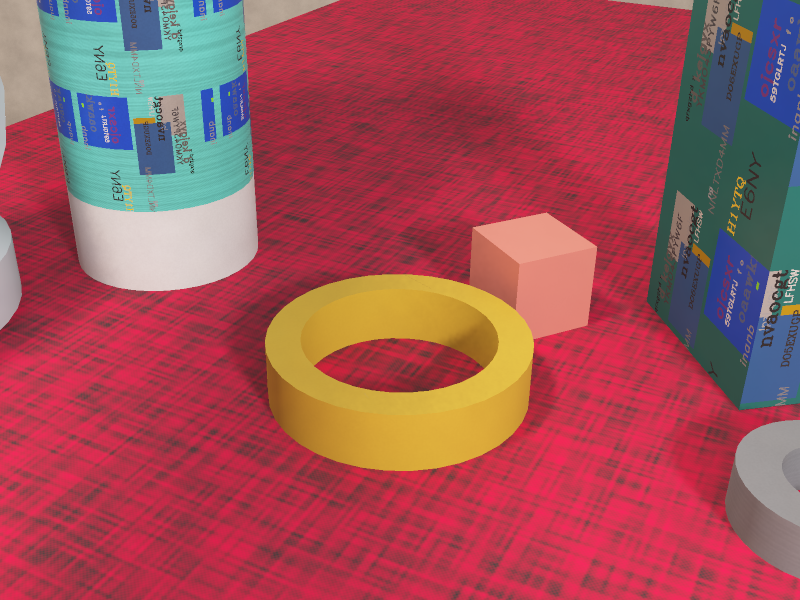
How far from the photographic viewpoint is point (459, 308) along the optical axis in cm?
40.5

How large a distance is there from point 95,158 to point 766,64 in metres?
0.275

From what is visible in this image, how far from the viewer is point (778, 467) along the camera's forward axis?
319 mm

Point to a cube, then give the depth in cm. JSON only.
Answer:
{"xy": [536, 271], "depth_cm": 40.7}

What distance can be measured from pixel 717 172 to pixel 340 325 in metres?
0.162

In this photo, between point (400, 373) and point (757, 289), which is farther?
point (400, 373)

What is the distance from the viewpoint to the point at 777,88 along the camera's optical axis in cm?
33.5

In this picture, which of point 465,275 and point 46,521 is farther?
point 465,275

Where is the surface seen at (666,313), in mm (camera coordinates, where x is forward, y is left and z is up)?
(433, -117, -6)

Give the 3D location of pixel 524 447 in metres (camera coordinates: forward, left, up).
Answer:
(0.358, -0.045, -0.054)

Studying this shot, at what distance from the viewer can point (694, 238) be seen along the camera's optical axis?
1.320 feet

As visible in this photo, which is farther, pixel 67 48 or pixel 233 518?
pixel 67 48

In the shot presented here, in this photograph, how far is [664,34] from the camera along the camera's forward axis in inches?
34.96

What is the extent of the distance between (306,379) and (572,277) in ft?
0.430

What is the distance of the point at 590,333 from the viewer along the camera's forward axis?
1.406 ft

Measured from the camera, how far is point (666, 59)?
815mm

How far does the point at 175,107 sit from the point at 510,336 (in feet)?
0.565

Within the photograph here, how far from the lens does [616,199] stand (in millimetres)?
558
